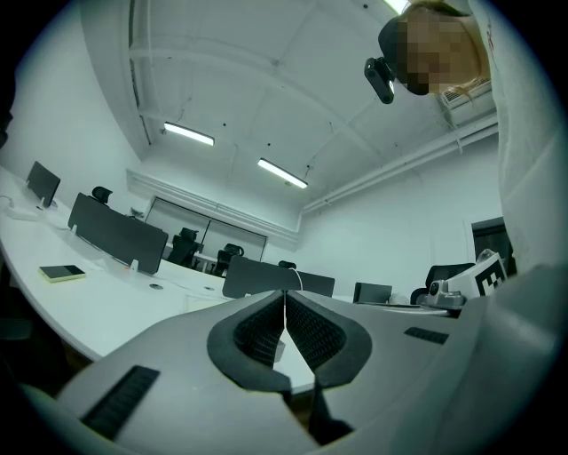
[request] What is the depth value of the spot at pixel <166, 169> in m? A rough figure will do. Just the number.
[reply] 2.7
[request] How far off is the spot at pixel <306, 154> from whoever took this picture in m? A rough figure will do. Just the number.
[reply] 2.7
[request] Between the spot at pixel <270, 232> and the spot at pixel <215, 301>, how far is it in m? A rough figure will do. Just the number.
[reply] 3.4
[request] Camera-to-spot at pixel <209, 247> range in m? A rough figure will do. Just the number.
[reply] 3.3
[request] Where along the depth axis is the spot at pixel <215, 301>, counting from the camera in m? A rough figure will do. Just the number.
[reply] 0.4
[request] am i right that the spot at pixel <270, 232> is further from camera than the spot at pixel <269, 109>
Write 1 for yes and 0 for no.
[reply] 1
[request] What's the camera depth reading for the spot at pixel <303, 131> in m? A rough figure will do. Just the number.
[reply] 2.2
